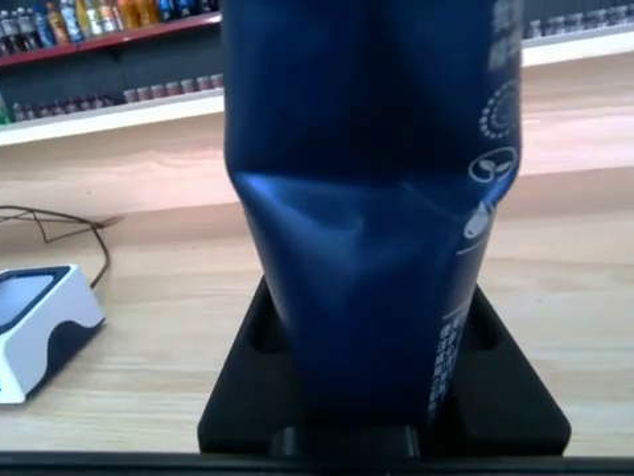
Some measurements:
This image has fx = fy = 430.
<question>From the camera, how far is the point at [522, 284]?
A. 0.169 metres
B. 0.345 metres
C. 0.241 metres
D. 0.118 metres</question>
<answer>B</answer>
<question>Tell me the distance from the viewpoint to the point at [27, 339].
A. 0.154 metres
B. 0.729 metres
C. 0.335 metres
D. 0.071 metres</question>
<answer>C</answer>
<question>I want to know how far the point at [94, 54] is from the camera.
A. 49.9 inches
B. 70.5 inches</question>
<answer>B</answer>
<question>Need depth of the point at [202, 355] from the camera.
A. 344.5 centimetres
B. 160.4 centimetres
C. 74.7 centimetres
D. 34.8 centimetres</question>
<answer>D</answer>
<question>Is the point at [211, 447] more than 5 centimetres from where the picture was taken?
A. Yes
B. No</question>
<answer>A</answer>
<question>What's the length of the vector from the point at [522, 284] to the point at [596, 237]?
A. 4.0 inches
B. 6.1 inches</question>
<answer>A</answer>
